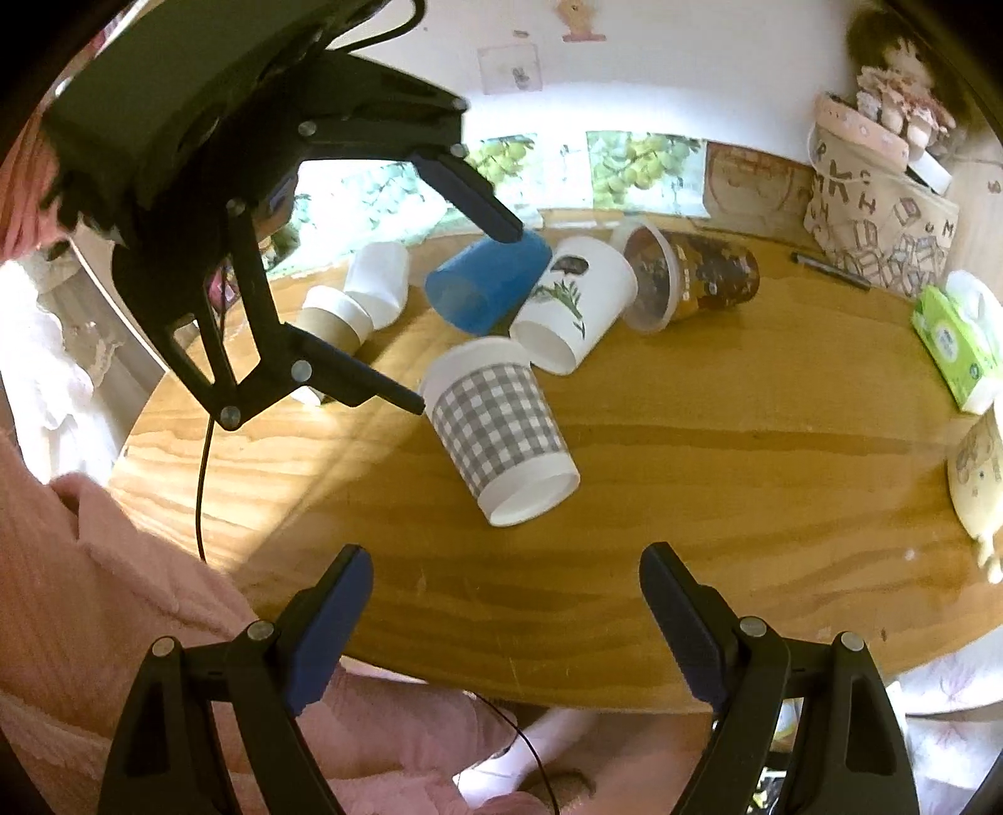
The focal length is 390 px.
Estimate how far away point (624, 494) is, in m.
0.215
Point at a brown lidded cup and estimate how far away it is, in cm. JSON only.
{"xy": [684, 276], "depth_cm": 22.3}
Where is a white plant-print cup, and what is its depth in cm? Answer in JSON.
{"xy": [571, 308], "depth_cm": 23.3}
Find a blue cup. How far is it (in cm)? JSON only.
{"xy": [486, 286], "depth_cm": 27.1}
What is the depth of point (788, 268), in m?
0.311
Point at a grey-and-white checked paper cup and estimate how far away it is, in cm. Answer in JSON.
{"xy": [502, 433], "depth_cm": 18.4}
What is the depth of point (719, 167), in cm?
34.8
